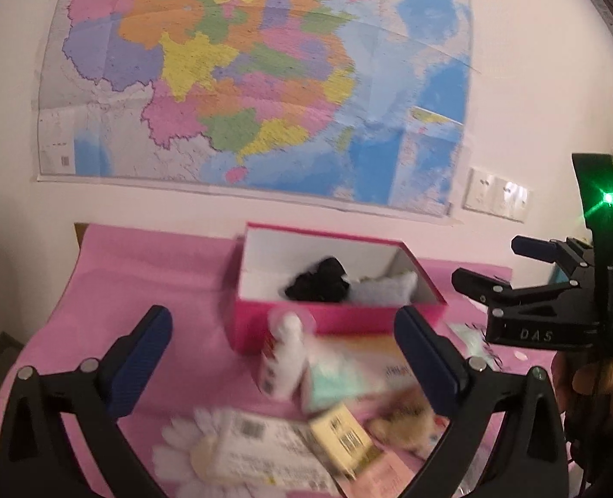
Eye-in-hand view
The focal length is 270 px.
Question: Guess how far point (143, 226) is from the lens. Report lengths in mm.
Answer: 436 millimetres

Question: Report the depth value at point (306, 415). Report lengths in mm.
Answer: 246 millimetres

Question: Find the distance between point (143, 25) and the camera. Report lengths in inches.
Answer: 10.3 inches

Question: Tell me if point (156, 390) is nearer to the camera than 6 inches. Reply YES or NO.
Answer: NO

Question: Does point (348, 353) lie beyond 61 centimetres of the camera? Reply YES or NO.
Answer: NO

